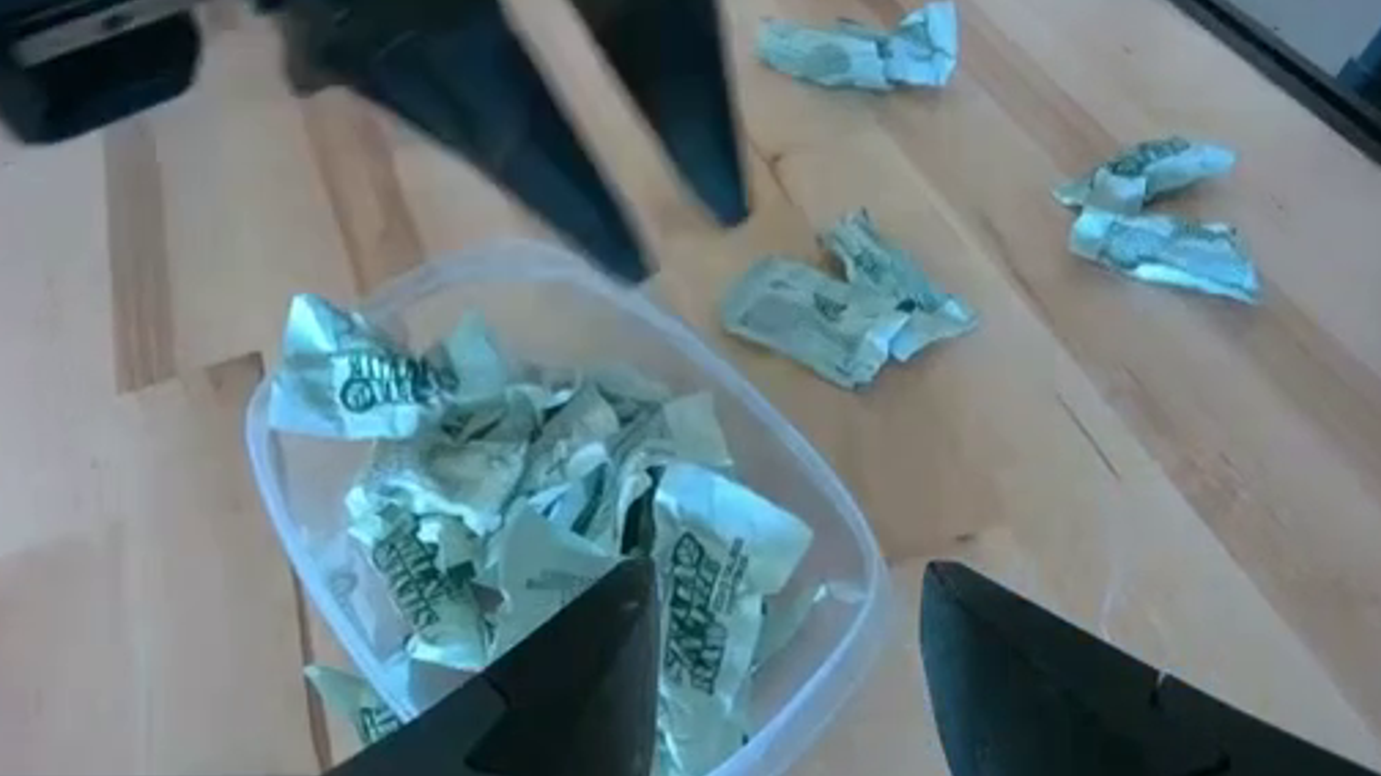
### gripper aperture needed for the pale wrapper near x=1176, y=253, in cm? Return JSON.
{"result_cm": 2.1}

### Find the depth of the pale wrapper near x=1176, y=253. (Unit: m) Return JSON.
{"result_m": 0.265}

